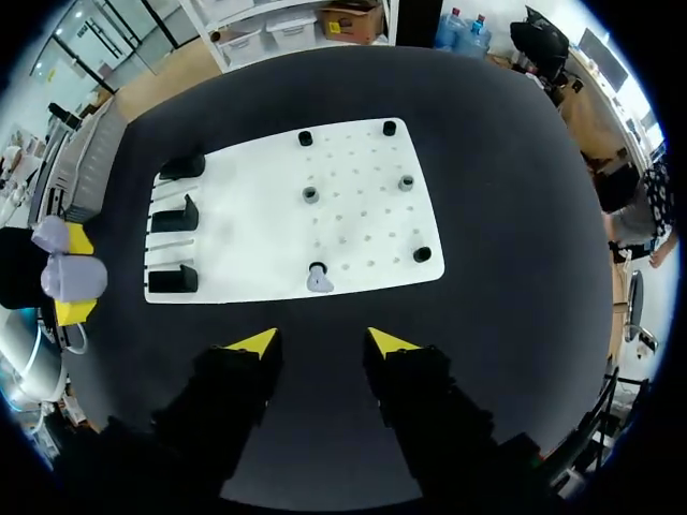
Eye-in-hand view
For this image, is the camera closer to the spot at pixel x=250, y=297 or not, when compared with the lavender earbud seen at x=318, y=282?

no

I'm trying to tell which is farther from the camera, the spot at pixel x=378, y=261 or the spot at pixel x=142, y=220.

the spot at pixel x=142, y=220

Determine whether the spot at pixel x=176, y=388 or the spot at pixel x=502, y=374 is closer to the camera.

the spot at pixel x=502, y=374

